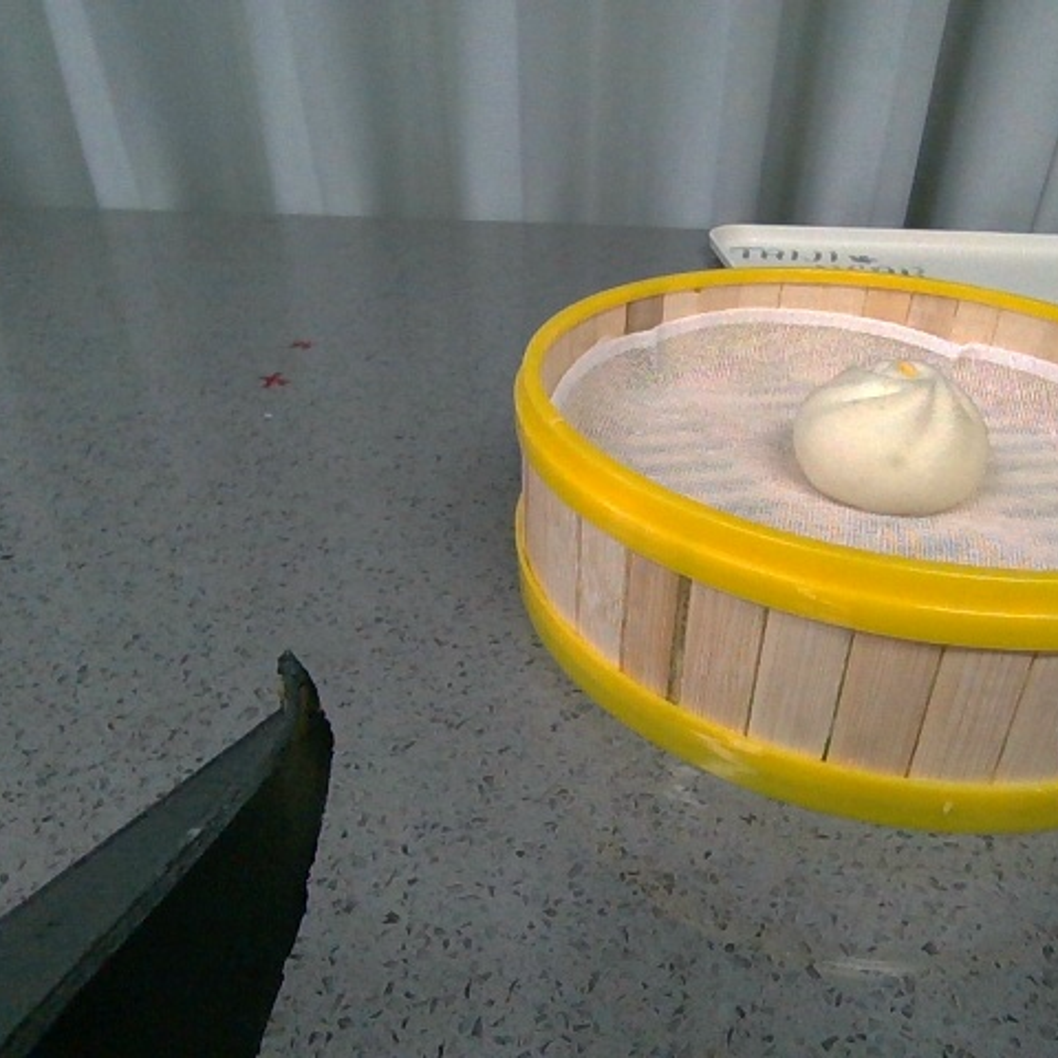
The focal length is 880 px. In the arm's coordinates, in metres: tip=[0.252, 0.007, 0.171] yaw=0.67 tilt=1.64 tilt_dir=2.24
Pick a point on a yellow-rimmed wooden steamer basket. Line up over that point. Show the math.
Yellow-rimmed wooden steamer basket: pixel (876, 673)
Where the gripper would land: below the image
Offset right in the image ≈ 0.047 m
Offset up in the image ≈ 0.065 m
Image right, in the arm's axes = (cos(yaw), sin(yaw)) = (cos(0.67), sin(0.67)) = (0.784, 0.621)
Image up, in the arm's axes = (-sin(yaw), cos(yaw)) = (-0.621, 0.784)
Move = offset right * image right + offset up * image up = 0.047 * (0.784, 0.621) + 0.065 * (-0.621, 0.784) = (-0.004, 0.080) m
Goal = tip + move = (0.252, 0.007) + (-0.004, 0.080) = (0.248, 0.087) m
Length of the move = sqrt((-0.004)^2 + 0.080^2) = 0.080 m
Lined up to begin with (within 0.02 m)? 0.080 >= 0.02, so no
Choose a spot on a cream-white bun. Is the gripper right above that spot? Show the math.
Cream-white bun: pixel (891, 439)
Where the gripper would land: below the image
Offset right in the image ≈ 0.073 m
Offset up in the image ≈ 0.155 m
Image right, in the arm's axes = (cos(yaw), sin(yaw)) = (cos(0.67), sin(0.67)) = (0.784, 0.621)
Image up, in the arm's axes = (-sin(yaw), cos(yaw)) = (-0.621, 0.784)
Move = offset right * image right + offset up * image up = 0.073 * (0.784, 0.621) + 0.155 * (-0.621, 0.784) = (-0.039, 0.167) m
Goal = tip + move = (0.252, 0.007) + (-0.039, 0.167) = (0.213, 0.174) m
Length of the move = sqrt((-0.039)^2 + 0.167^2) = 0.171 m
Lined up (within 0.02 m)? 0.171 >= 0.02, so no
